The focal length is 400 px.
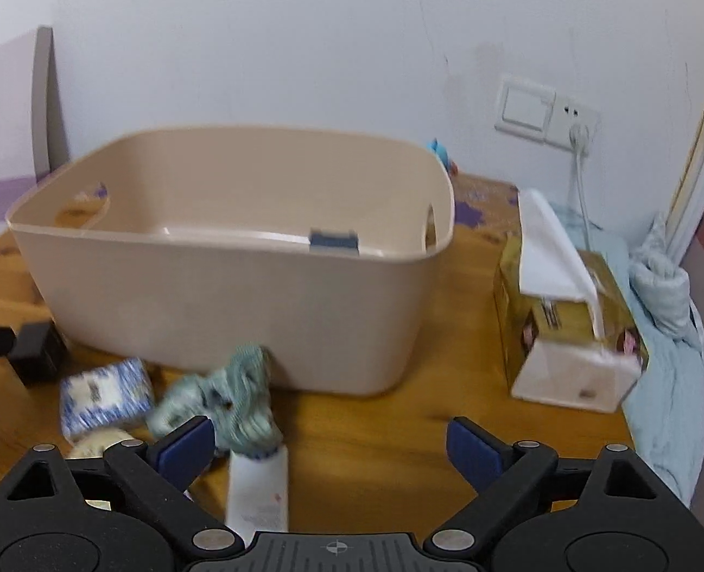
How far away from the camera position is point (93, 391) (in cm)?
21.5

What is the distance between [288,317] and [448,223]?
0.323ft

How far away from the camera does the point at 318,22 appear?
50.8 centimetres

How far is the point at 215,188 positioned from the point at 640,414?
0.519 metres

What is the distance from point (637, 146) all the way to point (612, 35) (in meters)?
0.200

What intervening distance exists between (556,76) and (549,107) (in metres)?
0.053

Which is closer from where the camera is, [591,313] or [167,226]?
[591,313]

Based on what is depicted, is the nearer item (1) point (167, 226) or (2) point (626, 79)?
(1) point (167, 226)

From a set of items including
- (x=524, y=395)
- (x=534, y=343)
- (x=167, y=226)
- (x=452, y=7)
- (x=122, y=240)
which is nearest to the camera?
(x=122, y=240)

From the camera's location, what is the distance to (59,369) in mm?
248

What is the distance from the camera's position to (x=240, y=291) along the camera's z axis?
0.631ft

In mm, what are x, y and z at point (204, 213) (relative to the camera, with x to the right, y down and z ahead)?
(-151, -77, 395)

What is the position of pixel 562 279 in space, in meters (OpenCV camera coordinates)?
(0.159, -0.008, 0.277)

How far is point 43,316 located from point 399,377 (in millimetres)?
320

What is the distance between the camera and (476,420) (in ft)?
0.833

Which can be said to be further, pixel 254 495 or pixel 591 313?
pixel 591 313

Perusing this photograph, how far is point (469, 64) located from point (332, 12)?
0.704 ft

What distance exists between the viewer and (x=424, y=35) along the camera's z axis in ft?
1.661

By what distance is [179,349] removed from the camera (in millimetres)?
233

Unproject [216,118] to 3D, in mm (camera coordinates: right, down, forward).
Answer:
(-221, -285, 608)

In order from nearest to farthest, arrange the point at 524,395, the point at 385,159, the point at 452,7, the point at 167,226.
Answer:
the point at 524,395, the point at 385,159, the point at 167,226, the point at 452,7

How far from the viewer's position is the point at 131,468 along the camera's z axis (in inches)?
2.82

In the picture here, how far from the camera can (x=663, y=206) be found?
0.595 m
